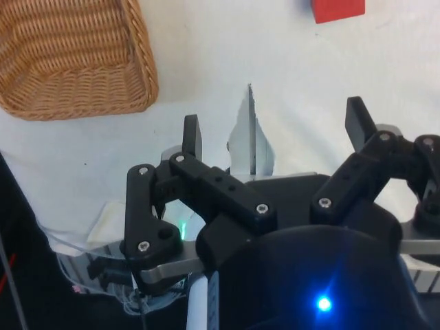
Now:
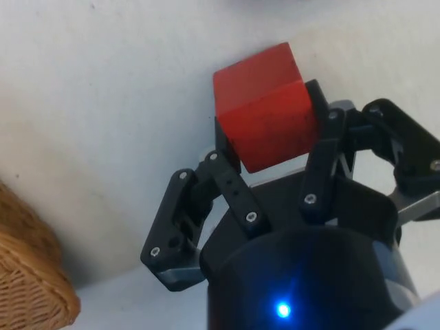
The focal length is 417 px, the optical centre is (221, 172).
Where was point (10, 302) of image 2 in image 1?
[92, 88]
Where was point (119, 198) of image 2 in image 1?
[200, 35]
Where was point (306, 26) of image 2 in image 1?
out of view
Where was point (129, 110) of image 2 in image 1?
out of view
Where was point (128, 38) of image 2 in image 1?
out of view
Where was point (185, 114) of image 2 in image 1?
out of view
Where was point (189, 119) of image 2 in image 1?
out of view
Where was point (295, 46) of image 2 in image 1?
out of view
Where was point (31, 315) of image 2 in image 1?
[111, 99]
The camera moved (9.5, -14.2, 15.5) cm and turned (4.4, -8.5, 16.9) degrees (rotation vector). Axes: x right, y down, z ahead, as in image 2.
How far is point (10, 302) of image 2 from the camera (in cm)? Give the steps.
In image 1: (92, 88)
Lens distortion: small
Corrected for the turn = (92, 88) rotated by (-4.4, 8.5, -16.9) degrees = (144, 153)
Disparity in y = 153 − 302 = -149 px
Pixels from centre = 153 − 172 = -19 px
Depth = (focal length × move down − pixels from centre × move ahead) / disparity = (417 × (-14.2) − (-19) × 15.5) / (-149) = (-5921.4 − (-294.5)) / (-149) = -5626.9 / (-149) = 37.8 cm
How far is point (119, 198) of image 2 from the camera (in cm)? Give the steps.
In image 1: (200, 35)
Lens distortion: small
Corrected for the turn = (200, 35) rotated by (-4.4, 8.5, -16.9) degrees = (227, 72)
Disparity in y = 72 − 198 = -126 px
Pixels from centre = 72 − 172 = -100 px
Depth = (focal length × move down − pixels from centre × move ahead) / disparity = (417 × (-14.2) − (-100) × 15.5) / (-126) = (-5921.4 − (-1550)) / (-126) = -4371.4 / (-126) = 34.7 cm
